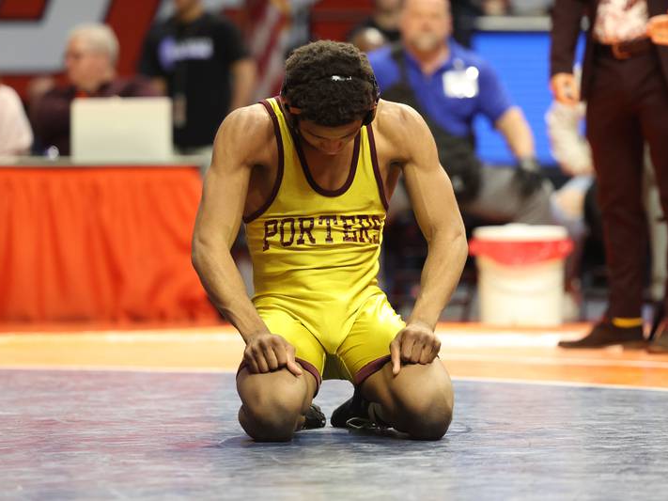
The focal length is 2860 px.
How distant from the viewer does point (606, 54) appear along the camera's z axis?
11212 mm

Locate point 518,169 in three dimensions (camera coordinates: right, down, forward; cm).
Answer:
(96, -42, 1486)

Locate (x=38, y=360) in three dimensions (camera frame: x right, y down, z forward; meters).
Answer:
(-1.14, 0.43, 11.09)

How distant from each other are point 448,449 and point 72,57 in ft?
31.5

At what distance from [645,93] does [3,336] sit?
364cm

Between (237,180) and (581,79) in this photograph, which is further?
(581,79)

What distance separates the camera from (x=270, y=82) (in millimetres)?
21468

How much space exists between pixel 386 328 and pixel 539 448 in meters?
0.64

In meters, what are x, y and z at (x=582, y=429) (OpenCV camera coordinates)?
(0.63, 0.45, 7.25)

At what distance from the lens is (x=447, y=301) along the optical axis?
23.5 feet

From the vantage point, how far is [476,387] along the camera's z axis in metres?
9.25

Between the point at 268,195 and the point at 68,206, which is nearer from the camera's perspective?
the point at 268,195

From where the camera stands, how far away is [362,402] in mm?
7387

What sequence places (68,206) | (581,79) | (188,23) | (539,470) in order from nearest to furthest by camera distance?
(539,470) < (581,79) < (68,206) < (188,23)

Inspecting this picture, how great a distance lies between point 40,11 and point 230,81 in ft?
13.2

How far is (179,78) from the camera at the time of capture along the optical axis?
706 inches

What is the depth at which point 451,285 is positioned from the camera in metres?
7.10

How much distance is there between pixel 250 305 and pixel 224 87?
11343 millimetres

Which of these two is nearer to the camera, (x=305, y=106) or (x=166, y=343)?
(x=305, y=106)

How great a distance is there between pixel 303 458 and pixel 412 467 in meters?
0.36

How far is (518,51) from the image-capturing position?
18923 millimetres

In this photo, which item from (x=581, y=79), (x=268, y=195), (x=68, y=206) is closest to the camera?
(x=268, y=195)

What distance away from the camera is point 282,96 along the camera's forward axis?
684cm
